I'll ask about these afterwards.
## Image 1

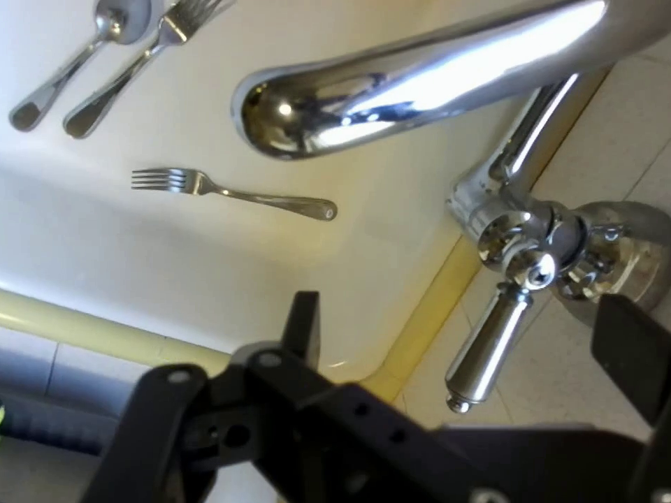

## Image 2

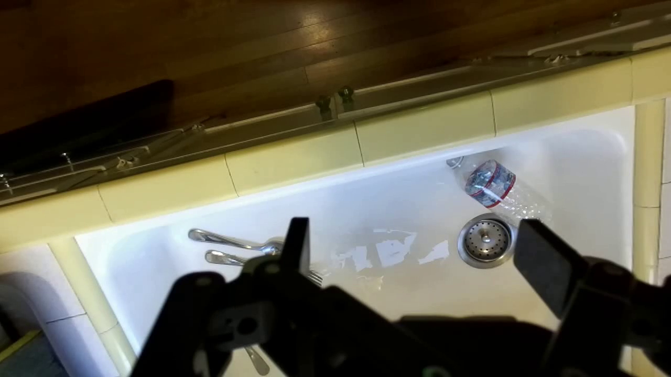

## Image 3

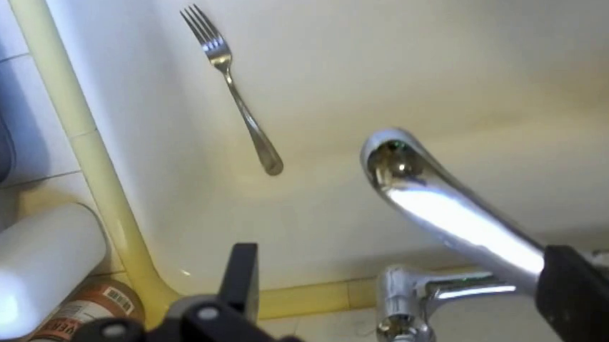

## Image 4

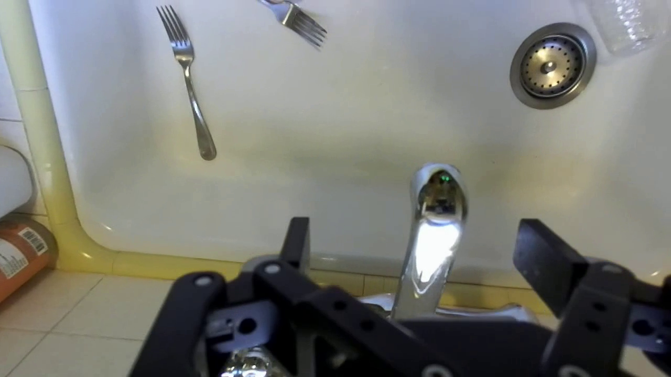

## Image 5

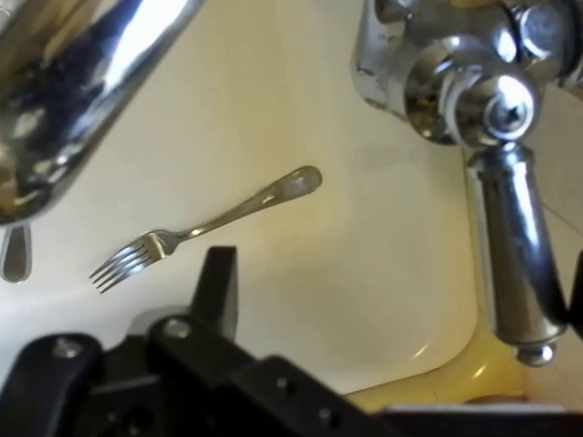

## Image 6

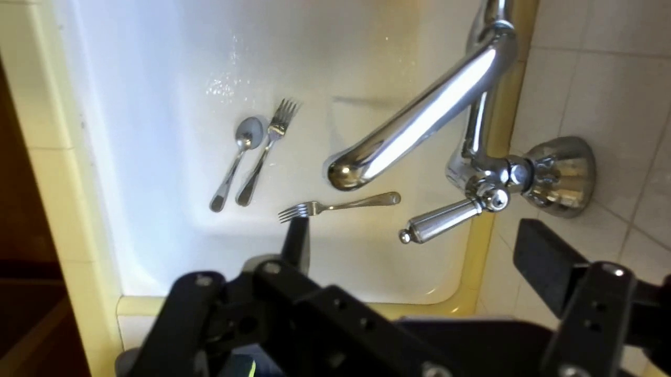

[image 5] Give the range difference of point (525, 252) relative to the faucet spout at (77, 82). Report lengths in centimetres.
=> Depth-wise, point (525, 252) exceeds the faucet spout at (77, 82) by 3 cm.
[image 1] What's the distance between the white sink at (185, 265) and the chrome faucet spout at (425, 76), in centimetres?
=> From the white sink at (185, 265) to the chrome faucet spout at (425, 76) it is 42 cm.
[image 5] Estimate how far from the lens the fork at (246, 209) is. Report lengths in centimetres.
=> The depth of the fork at (246, 209) is 54 cm.
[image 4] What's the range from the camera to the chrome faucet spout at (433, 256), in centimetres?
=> As far as I can tell, the chrome faucet spout at (433, 256) is 21 cm from the camera.
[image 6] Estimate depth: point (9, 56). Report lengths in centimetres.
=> The z-distance from the camera to point (9, 56) is 41 cm.
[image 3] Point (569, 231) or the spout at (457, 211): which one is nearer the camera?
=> Comparing how far point (569, 231) and the spout at (457, 211) are from the camera, the nearer is the spout at (457, 211).
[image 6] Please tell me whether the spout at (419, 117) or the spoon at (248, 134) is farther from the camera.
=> Between the spoon at (248, 134) and the spout at (419, 117), the one that lies farther from the camera is the spoon.
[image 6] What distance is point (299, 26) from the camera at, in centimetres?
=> Seen from the camera, point (299, 26) lies at a depth of 57 cm.
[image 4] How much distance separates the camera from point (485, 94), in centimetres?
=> The camera sees point (485, 94) at a depth of 54 cm.
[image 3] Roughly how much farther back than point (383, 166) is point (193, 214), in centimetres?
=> Compared with point (383, 166), point (193, 214) is farther from the lens by 35 cm.
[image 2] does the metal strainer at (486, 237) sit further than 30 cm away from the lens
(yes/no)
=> Yes.
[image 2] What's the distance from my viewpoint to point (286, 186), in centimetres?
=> The depth of point (286, 186) is 45 cm.
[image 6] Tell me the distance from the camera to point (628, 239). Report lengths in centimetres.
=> The estimated depth of point (628, 239) from the camera is 27 cm.
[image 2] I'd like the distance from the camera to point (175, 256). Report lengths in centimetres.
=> Seen from the camera, point (175, 256) lies at a depth of 67 cm.
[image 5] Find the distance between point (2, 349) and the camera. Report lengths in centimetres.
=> The camera is separated from point (2, 349) by 54 cm.
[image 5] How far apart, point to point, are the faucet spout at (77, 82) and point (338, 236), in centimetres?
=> The segment joining the faucet spout at (77, 82) and point (338, 236) has a length of 44 cm.
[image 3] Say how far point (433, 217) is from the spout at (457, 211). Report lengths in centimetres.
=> Measured point to point, point (433, 217) and the spout at (457, 211) are 1 cm apart.
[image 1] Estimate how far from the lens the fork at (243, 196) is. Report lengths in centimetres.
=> The distance between the camera and the fork at (243, 196) comes out to 56 cm.
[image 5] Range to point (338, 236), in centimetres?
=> The z-distance from the camera to point (338, 236) is 54 cm.
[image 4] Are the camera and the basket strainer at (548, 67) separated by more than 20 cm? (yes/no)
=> Yes.
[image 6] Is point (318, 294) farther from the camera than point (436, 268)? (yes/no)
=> No.
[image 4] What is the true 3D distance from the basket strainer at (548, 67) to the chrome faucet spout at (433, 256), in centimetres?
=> The 3D distance between the basket strainer at (548, 67) and the chrome faucet spout at (433, 256) comes to 44 cm.
